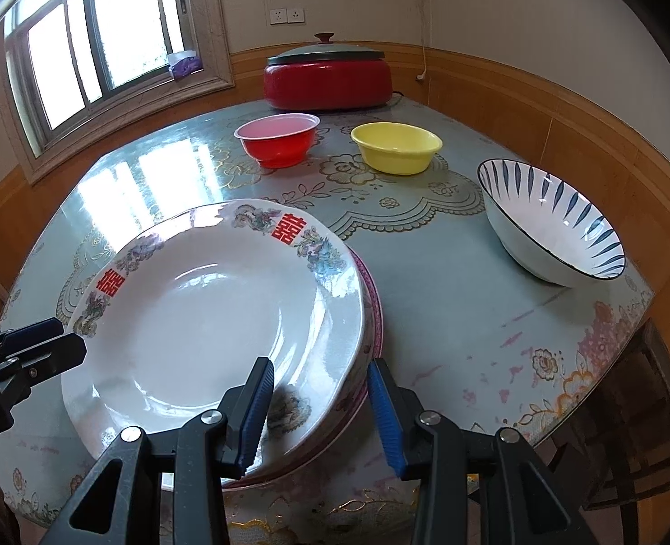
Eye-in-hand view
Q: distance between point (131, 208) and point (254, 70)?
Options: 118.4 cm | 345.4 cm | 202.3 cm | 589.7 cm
118.4 cm
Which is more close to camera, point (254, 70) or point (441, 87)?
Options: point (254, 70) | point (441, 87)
point (254, 70)
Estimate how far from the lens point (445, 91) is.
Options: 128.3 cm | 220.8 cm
128.3 cm
